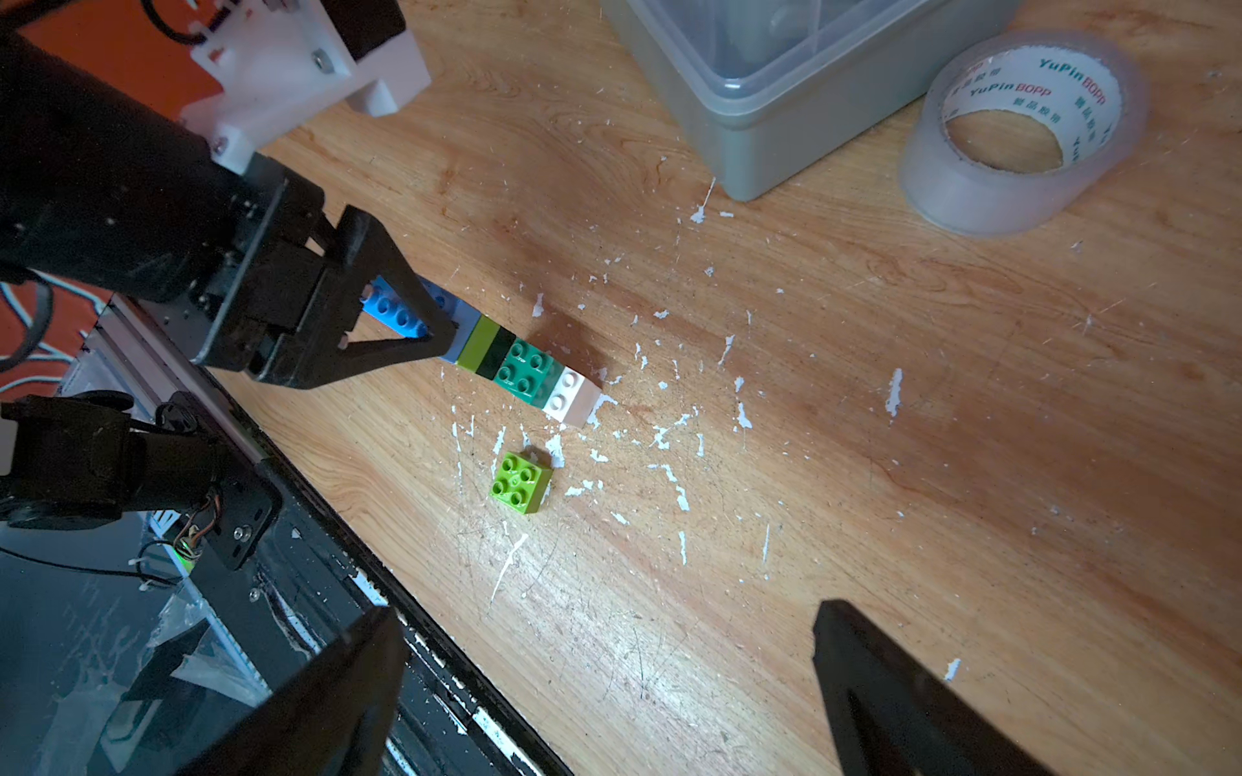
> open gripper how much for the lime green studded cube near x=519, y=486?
3.7 centimeters
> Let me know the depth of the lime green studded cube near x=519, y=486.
30.6 centimeters
